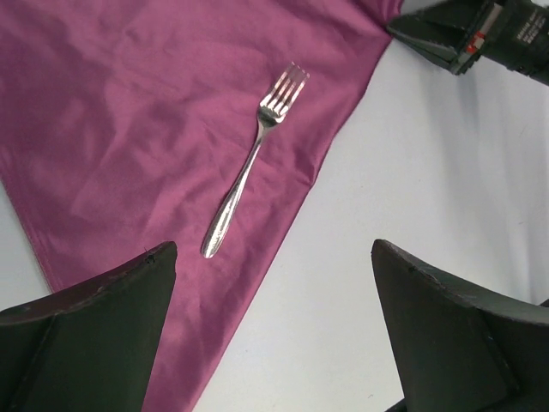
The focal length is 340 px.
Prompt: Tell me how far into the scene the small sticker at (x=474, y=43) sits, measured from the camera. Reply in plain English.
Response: From the look of it, the small sticker at (x=474, y=43) is 32.0 centimeters from the camera.

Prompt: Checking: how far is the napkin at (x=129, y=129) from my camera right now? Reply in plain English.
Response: The napkin at (x=129, y=129) has a depth from the camera of 26.7 centimeters.

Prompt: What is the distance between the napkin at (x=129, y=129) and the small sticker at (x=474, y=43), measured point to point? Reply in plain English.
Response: The distance of the napkin at (x=129, y=129) from the small sticker at (x=474, y=43) is about 32.9 centimeters.

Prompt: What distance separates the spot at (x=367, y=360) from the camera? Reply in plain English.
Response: The camera sees the spot at (x=367, y=360) at a depth of 41.1 centimeters.

